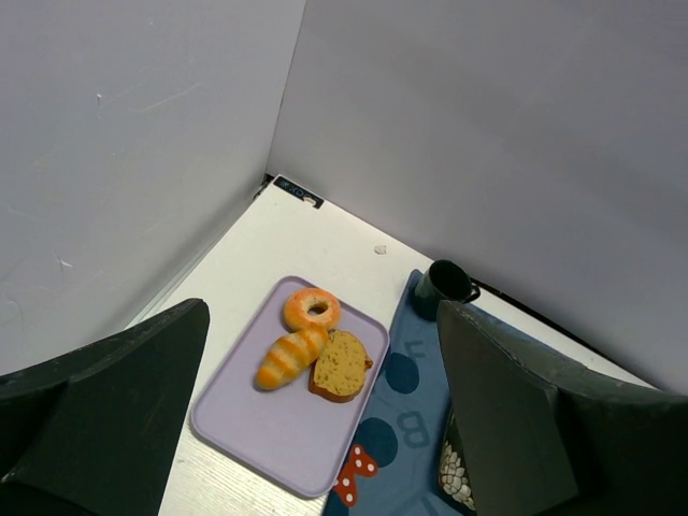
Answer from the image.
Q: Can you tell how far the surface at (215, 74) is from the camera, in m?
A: approximately 0.521 m
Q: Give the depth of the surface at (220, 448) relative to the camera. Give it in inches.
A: approximately 21.7 in
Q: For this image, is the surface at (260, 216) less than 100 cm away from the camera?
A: yes
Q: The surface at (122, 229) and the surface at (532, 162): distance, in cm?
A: approximately 62.7 cm
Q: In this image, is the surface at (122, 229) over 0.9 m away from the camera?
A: no
